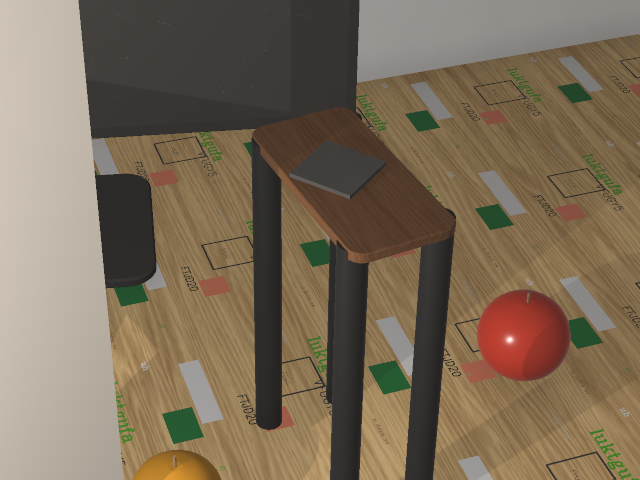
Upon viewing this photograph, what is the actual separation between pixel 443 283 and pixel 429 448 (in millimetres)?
156

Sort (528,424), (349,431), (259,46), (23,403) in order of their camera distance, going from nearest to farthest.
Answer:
(23,403) → (349,431) → (528,424) → (259,46)

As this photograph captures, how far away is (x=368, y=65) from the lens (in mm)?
1620

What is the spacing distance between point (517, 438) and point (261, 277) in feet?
0.849

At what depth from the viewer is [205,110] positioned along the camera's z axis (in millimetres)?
1331

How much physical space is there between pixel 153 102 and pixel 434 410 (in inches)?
16.59

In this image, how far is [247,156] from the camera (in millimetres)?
1511

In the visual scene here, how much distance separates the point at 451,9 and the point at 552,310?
50.4 centimetres

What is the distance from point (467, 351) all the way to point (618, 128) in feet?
1.321

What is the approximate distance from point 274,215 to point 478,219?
406 mm

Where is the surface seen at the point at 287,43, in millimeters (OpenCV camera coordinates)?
(-29, -173, 1301)

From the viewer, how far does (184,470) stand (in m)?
1.073

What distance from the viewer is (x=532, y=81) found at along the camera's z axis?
1.636 metres

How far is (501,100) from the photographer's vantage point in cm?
160.4

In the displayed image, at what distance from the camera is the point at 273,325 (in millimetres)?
1132

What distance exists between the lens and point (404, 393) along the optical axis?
1.235 m

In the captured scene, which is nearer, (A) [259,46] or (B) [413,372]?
(B) [413,372]

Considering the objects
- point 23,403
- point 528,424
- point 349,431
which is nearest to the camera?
point 23,403

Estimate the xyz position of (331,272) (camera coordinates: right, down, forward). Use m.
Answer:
(0.009, 0.025, 1.142)

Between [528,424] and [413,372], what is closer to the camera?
[413,372]

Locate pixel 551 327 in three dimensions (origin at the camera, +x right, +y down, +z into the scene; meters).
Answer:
(0.189, 0.071, 1.208)

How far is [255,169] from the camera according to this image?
1.047m
